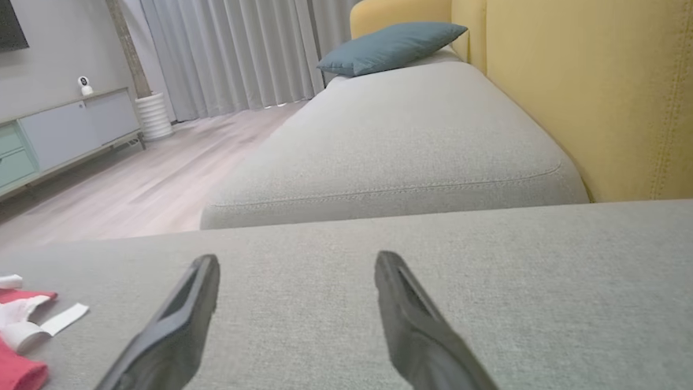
Estimate the camera's range to the surface at x=431, y=61. Report lengths in meters. Just the number.
=> 1.636
Depth estimate for the surface at x=390, y=120, please. Report lengths in meters. Just the number.
=> 0.737
What's the z-distance of the surface at x=525, y=380 from the camera, in meters? Just the number.
=> 0.172
Please report the distance between the lens and the surface at x=635, y=87. Report lengths in meters. Just the number.
=> 0.453
How much is the distance from the surface at x=525, y=380 to the surface at x=431, y=61, in meters? Just the number.
=> 1.602
From where the camera is, is the surface at x=235, y=309 the more distant one compared to the surface at x=424, y=124?
=> no
Distance of the surface at x=97, y=162 from the lens, in meters? Just the number.
=> 2.851
Let me check the distance from the surface at x=235, y=309 to the surface at x=390, y=120. Report lengths in meters. Just the number.
=> 0.554
